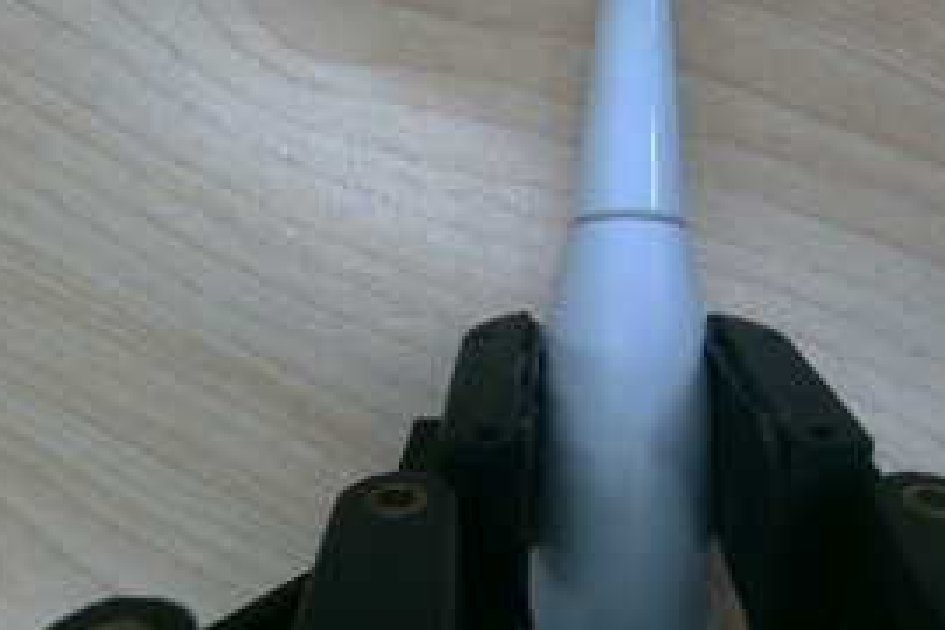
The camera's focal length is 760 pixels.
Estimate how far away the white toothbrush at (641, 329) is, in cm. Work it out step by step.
Physical size: about 1.8 cm
Edges: (547, 329), (701, 329)
Size in pixels = 701 - 547 = 154 px
Depth = focal length * physical size / size in pixels = 760 * 1.8 / 154 = 8.9 cm
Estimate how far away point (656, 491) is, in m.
0.083
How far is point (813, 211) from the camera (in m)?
0.115
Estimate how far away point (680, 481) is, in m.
0.084
